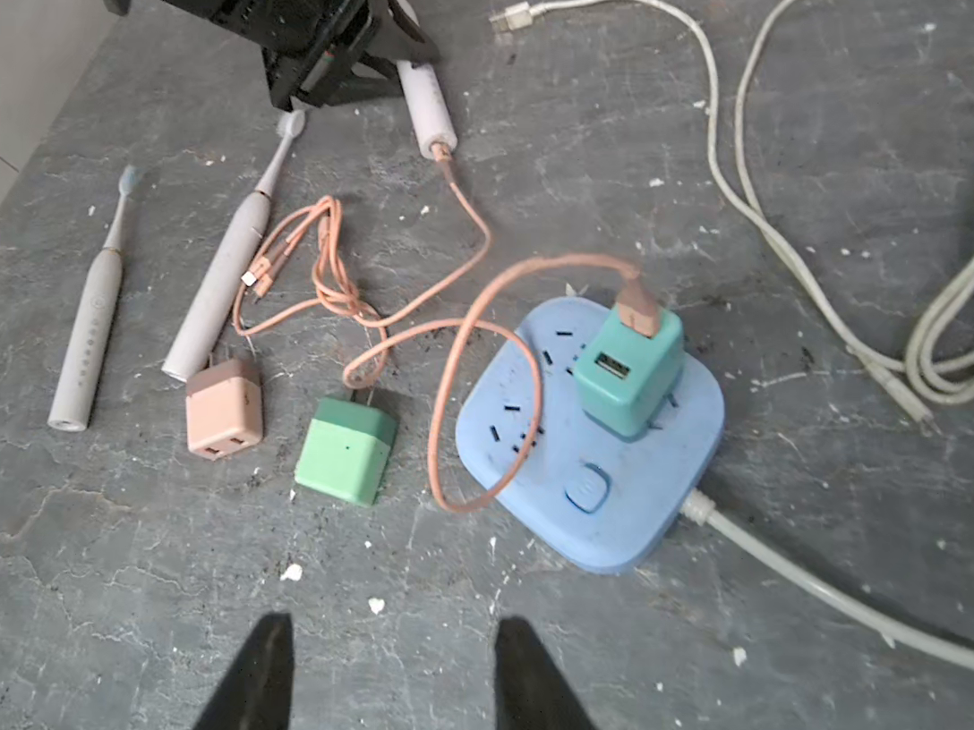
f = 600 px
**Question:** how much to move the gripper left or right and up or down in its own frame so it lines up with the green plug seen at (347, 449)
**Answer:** Left 3 cm and down 11 cm

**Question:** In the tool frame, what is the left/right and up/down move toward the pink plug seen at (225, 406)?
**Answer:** Left 10 cm and down 12 cm

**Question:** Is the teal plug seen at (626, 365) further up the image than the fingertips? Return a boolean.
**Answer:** True

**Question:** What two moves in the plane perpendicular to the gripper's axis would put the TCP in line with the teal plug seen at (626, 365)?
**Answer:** Right 8 cm and down 3 cm

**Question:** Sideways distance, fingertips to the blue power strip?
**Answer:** Right 8 cm

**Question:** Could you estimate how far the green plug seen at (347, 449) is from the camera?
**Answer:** 31 cm

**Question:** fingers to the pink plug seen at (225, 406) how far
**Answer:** 27 cm

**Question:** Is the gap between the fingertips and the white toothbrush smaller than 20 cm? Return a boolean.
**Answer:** False

